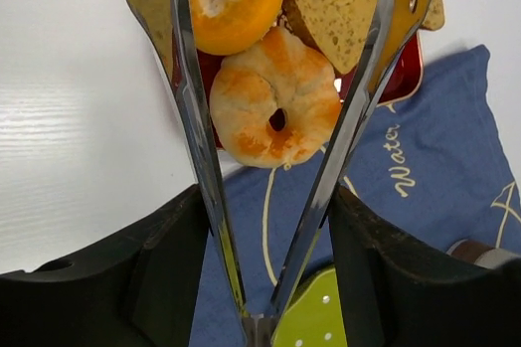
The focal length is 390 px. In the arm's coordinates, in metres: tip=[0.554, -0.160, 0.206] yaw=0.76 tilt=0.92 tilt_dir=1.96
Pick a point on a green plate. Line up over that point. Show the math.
Green plate: pixel (308, 343)
Going straight down, the gripper lands at: (183, 152)
Offset right in the image: about 0.113 m
Offset up in the image: about -0.189 m
Image right, in the arm's axes = (cos(yaw), sin(yaw)) = (cos(0.76), sin(0.76)) = (0.725, 0.689)
Image up, in the arm's axes = (-sin(yaw), cos(yaw)) = (-0.689, 0.725)
Move = offset right * image right + offset up * image up = 0.113 * (0.725, 0.689) + (-0.189) * (-0.689, 0.725) = (0.212, -0.059) m
New position = tip + move = (0.554, -0.160) + (0.212, -0.059) = (0.766, -0.219) m
Distance to move = sqrt(0.212^2 + (-0.059)^2) = 0.220 m
Lined up before moving (within 0.02 m)? 0.220 >= 0.02, so no
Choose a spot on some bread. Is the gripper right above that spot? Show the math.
Bread: pixel (277, 75)
Going straight down, the gripper lands at: (183, 152)
Offset right in the image: about 0.058 m
Offset up in the image: about 0.058 m
Image right, in the arm's axes = (cos(yaw), sin(yaw)) = (cos(0.76), sin(0.76)) = (0.725, 0.689)
Image up, in the arm's axes = (-sin(yaw), cos(yaw)) = (-0.689, 0.725)
Move = offset right * image right + offset up * image up = 0.058 * (0.725, 0.689) + 0.058 * (-0.689, 0.725) = (0.002, 0.082) m
New position = tip + move = (0.554, -0.160) + (0.002, 0.082) = (0.556, -0.078) m
Distance to move = sqrt(0.002^2 + 0.082^2) = 0.082 m
Lined up (within 0.02 m)? 0.082 >= 0.02, so no
